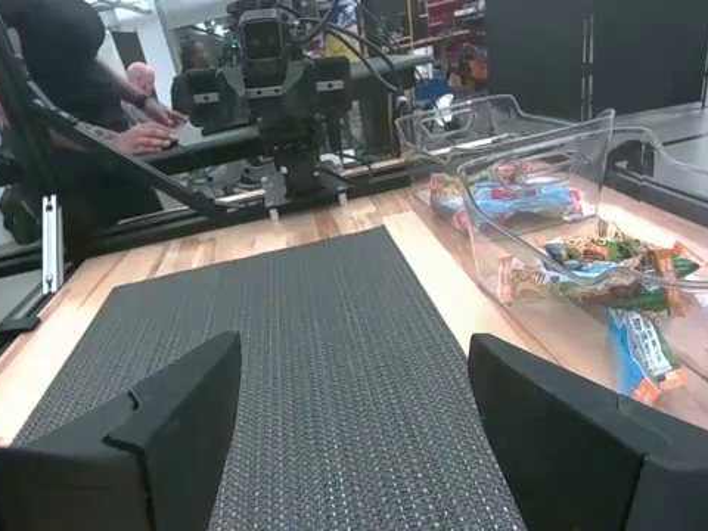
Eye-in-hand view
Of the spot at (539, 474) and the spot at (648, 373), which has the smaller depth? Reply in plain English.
The nearer one is the spot at (539, 474).
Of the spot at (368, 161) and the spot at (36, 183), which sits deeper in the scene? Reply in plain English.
The spot at (368, 161) is more distant.
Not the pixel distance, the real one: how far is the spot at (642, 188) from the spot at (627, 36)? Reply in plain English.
Close to 4094 millimeters.
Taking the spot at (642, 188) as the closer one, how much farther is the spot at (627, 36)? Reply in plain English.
The spot at (627, 36) sits 3295 millimeters further back.
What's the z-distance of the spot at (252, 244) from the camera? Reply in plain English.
It's 649 millimeters away.
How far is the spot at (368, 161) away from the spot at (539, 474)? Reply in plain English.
The distance is about 784 millimeters.
